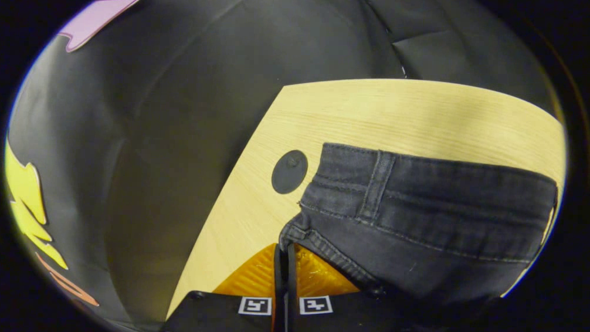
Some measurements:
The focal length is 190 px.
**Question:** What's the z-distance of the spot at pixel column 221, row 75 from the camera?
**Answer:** ~26.5 cm

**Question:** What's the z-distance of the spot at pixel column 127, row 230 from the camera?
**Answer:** ~21.5 cm

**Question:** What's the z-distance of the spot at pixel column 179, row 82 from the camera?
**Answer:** ~22.8 cm

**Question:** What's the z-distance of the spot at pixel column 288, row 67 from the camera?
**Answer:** ~31.8 cm

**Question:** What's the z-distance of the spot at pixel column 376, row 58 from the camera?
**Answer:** ~38.2 cm

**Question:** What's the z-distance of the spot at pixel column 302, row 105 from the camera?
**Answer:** ~28.1 cm

